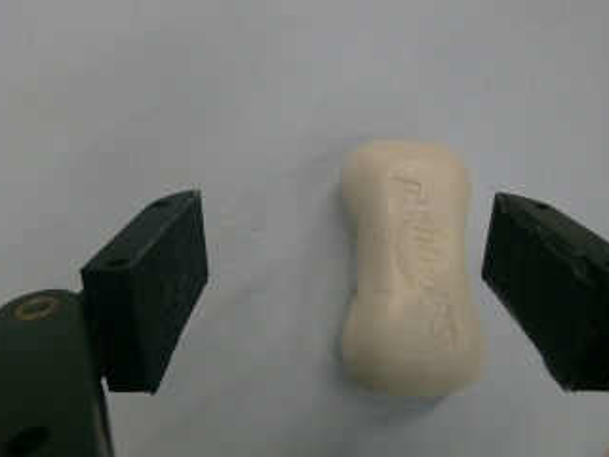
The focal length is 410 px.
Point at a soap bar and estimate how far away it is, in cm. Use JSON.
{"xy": [413, 347], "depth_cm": 13.4}
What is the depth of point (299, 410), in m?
0.154
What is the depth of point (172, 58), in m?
0.178
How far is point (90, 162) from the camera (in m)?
0.164
